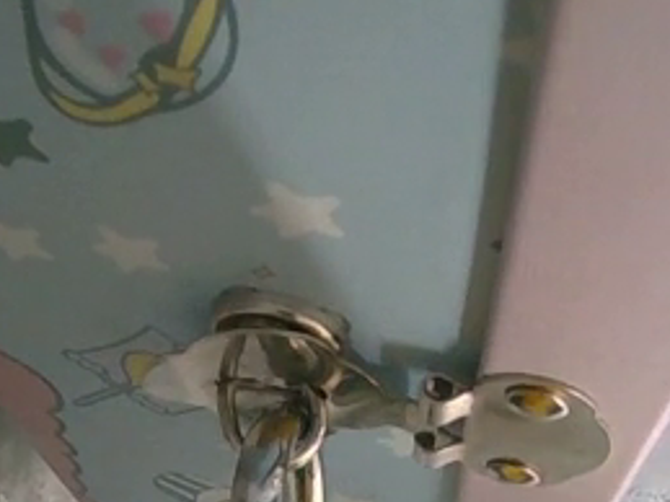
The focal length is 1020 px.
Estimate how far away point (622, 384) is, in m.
0.077
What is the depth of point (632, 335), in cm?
7.1
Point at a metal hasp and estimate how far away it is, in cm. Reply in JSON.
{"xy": [518, 428], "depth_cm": 8.6}
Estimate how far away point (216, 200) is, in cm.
7.2
